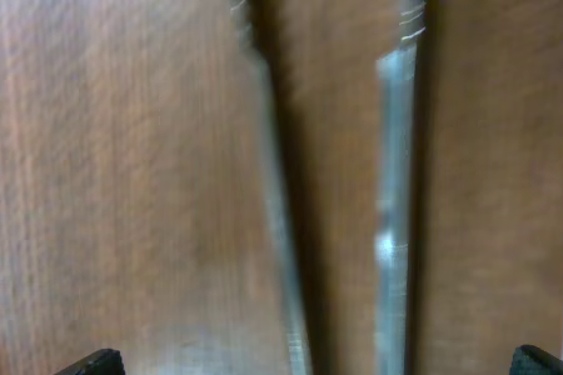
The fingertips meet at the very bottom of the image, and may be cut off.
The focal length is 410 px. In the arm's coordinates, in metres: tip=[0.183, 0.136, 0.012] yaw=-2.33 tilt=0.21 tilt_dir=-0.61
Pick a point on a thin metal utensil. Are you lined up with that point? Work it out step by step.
Thin metal utensil: pixel (278, 216)
Where the gripper would land: (319, 317)
Offset right in the picture: about -0.012 m
Offset up in the picture: about 0.030 m
Picture right, in the arm's axes = (cos(yaw), sin(yaw)) = (cos(-2.33), sin(-2.33)) = (-0.688, -0.725)
Picture up, in the arm's axes = (-sin(yaw), cos(yaw)) = (0.725, -0.688)
Move = offset right * picture right + offset up * picture up = -0.012 * (-0.688, -0.725) + 0.030 * (0.725, -0.688) = (0.030, -0.012) m
Target = tip + move = (0.183, 0.136) + (0.030, -0.012) = (0.213, 0.124) m
Distance to move = sqrt(0.030^2 + (-0.012)^2) = 0.032 m
Lined up (within 0.02 m)? 0.032 >= 0.02, so no
